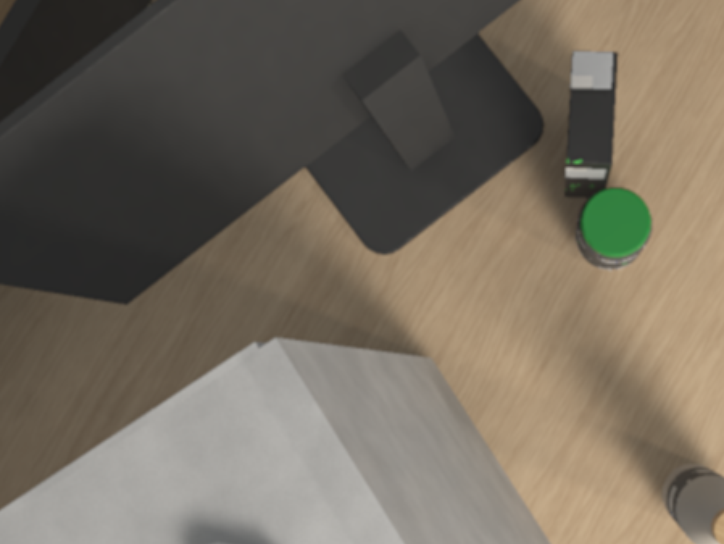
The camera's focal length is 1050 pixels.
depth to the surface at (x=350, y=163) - 106.0 centimetres.
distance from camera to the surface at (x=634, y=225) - 90.9 centimetres.
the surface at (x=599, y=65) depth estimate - 86.0 centimetres.
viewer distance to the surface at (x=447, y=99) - 104.8 centimetres.
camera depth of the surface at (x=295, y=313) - 106.5 centimetres.
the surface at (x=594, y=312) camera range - 101.1 centimetres.
